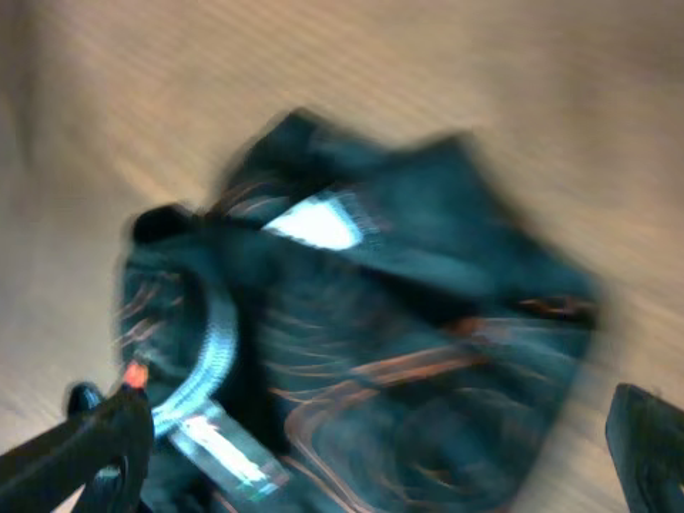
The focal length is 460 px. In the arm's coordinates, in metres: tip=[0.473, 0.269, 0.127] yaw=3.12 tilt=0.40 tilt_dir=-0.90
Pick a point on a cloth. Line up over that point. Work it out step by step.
Cloth: pixel (416, 332)
Spot straight below the gripper: (449, 294)
Offset right in the image ≈ -0.016 m
Offset up in the image ≈ -0.018 m
Image right, in the arm's axes = (cos(yaw), sin(yaw)) = (cos(3.12), sin(3.12)) = (-1.000, 0.022)
Image up, in the arm's axes = (-sin(yaw), cos(yaw)) = (-0.022, -1.000)
Move = offset right × image right + offset up × image up = -0.016 × (-1.000, 0.022) + (-0.018) × (-0.022, -1.000) = (0.016, 0.018) m
New position = tip + move = (0.473, 0.269) + (0.016, 0.018) = (0.489, 0.287) m
Distance to move = √(0.016² + 0.018²) = 0.024 m
Lined up before the move (within 0.02 m)? 0.024 ≥ 0.02, so no
